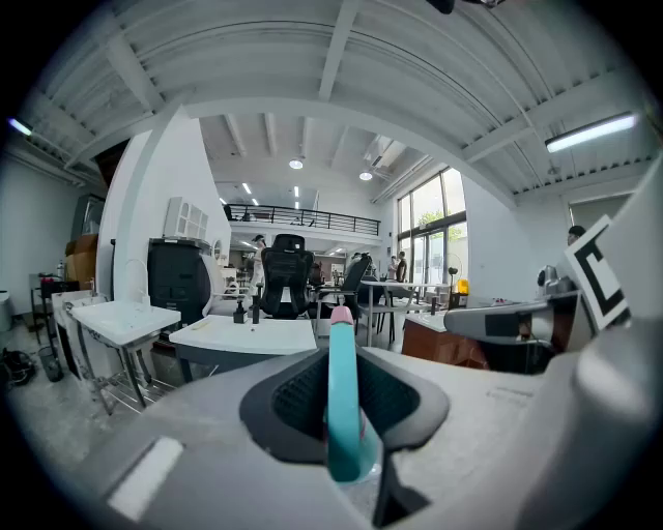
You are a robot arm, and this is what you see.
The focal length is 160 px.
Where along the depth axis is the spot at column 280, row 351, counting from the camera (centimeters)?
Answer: 60.7 centimeters or so.
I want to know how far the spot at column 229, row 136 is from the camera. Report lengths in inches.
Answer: I'd estimate 160.2 inches.
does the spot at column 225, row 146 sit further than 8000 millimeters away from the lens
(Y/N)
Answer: N
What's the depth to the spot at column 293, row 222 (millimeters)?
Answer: It's roughly 6272 millimeters from the lens.
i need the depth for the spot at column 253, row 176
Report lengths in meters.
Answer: The camera is 5.499 meters from the spot at column 253, row 176.
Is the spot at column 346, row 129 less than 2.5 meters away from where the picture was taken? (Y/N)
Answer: N
